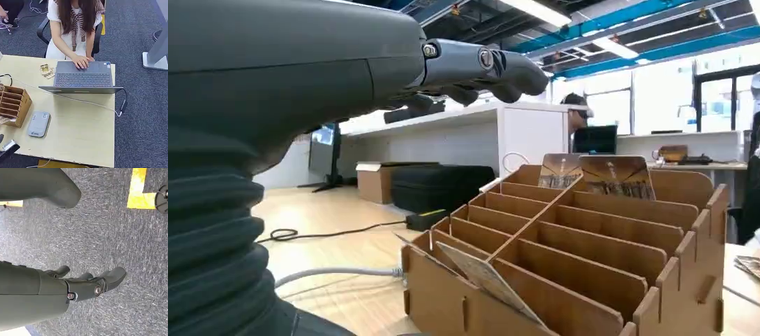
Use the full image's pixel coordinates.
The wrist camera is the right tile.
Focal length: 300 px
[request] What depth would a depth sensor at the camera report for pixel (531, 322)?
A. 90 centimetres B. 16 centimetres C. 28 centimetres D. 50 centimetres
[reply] B
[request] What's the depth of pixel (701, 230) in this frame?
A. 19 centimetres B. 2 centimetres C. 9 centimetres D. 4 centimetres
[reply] A
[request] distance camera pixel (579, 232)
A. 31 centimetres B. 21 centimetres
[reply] B
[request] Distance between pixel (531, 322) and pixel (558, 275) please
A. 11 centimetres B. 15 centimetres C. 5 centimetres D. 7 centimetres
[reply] C
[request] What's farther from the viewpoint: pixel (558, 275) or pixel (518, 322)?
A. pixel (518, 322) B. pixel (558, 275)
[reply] B
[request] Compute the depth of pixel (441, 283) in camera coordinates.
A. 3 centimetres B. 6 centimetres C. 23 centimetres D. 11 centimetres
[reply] C
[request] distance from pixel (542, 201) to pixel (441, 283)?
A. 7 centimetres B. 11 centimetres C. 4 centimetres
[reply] B
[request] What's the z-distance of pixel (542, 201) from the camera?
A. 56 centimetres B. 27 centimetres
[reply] B
